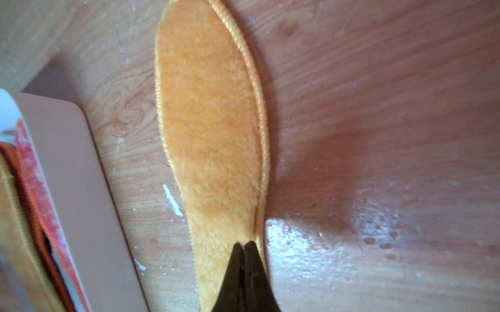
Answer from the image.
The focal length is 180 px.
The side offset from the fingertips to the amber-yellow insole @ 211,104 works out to 2.1 cm to the left.
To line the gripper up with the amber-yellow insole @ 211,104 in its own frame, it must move 6.4 cm up.
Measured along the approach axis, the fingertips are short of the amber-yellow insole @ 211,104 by 4.4 cm.
